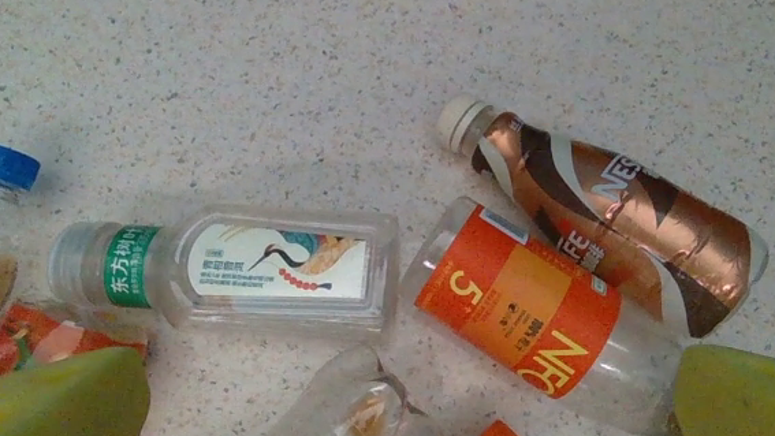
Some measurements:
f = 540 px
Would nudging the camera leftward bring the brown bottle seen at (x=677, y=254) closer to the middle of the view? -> no
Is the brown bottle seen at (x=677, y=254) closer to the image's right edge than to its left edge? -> yes
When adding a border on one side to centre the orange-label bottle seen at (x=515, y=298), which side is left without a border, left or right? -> left
